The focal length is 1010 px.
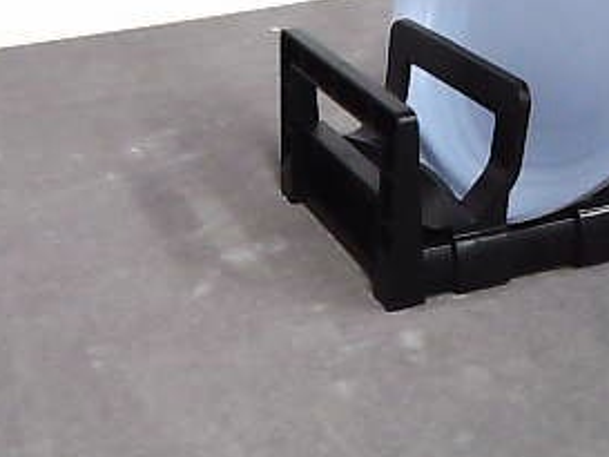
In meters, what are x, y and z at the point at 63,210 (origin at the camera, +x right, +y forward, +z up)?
(-0.115, 0.478, 0.009)

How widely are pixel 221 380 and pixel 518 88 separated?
15.2cm

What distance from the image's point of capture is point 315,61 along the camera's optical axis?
1.425ft

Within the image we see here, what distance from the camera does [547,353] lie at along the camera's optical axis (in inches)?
14.55

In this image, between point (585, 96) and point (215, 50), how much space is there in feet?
1.068

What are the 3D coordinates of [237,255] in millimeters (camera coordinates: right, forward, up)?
(-29, 438, -11)

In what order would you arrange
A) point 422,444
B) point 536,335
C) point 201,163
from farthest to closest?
point 201,163 > point 536,335 > point 422,444

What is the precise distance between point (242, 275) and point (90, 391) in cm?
9.7

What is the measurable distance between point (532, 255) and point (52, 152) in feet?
0.857

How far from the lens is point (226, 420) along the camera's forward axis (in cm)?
33.4

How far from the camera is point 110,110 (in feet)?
1.959

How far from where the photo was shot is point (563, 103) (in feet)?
1.413

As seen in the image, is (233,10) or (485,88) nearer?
(485,88)

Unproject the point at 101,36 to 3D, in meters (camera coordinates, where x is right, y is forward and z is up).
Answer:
(-0.144, 0.725, 0.135)

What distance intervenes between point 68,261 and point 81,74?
0.250 metres

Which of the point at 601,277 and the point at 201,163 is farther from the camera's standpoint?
the point at 201,163

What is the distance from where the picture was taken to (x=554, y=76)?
1.442ft

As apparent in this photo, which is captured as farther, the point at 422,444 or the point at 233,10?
the point at 233,10

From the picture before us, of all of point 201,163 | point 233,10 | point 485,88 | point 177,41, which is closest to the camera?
point 485,88

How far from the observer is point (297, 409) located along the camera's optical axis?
0.339m

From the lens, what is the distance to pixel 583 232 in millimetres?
421

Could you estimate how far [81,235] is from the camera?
0.456m

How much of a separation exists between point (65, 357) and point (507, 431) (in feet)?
0.520
